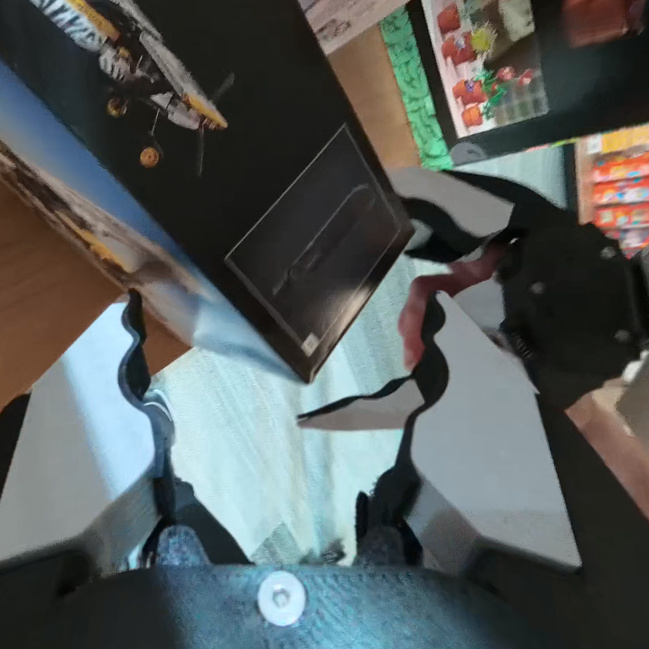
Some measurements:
**Question:** Tell me which of the point at (178, 115) and the point at (439, 190) sits nearer to the lens.
a: the point at (178, 115)
b: the point at (439, 190)
**Answer:** a

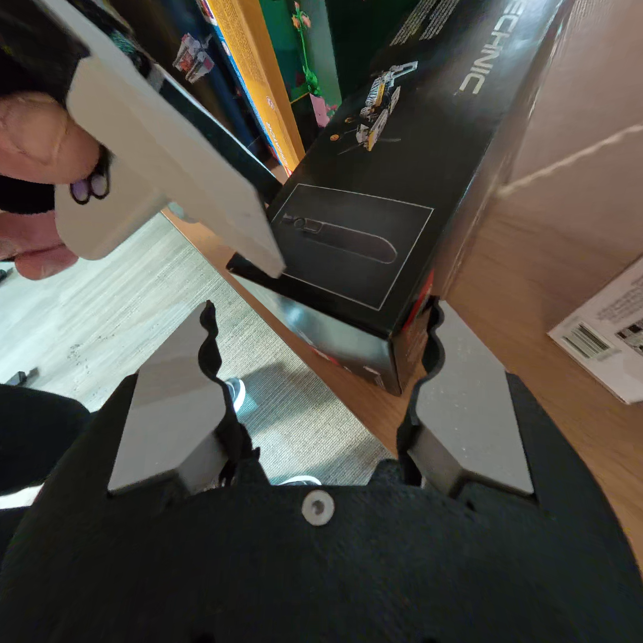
**Question:** Tell me which of the point at (301, 437) and the point at (131, 387) sits nearer to the lens.
a: the point at (301, 437)
b: the point at (131, 387)
**Answer:** b

